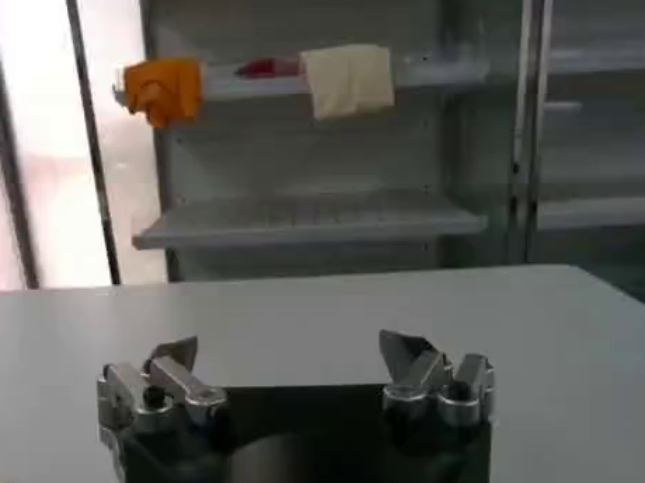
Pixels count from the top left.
Q: Checking: how far is the surface at (x=7, y=256) from the surface at (x=369, y=30)?
A: 5.5 ft.
Q: Of the two, the surface at (x=7, y=256) and the surface at (x=575, y=154), which is closest to the camera?
A: The surface at (x=575, y=154).
Q: What's the range from the camera to the surface at (x=83, y=391)?
A: 1.3 ft.
Q: Which has more distance from the camera: the surface at (x=34, y=440) or the surface at (x=578, y=248)?
A: The surface at (x=578, y=248).
Q: So is the surface at (x=16, y=230) further from the camera than 14 ft, would you say? Write 1 for yes and 0 for no.
A: 0
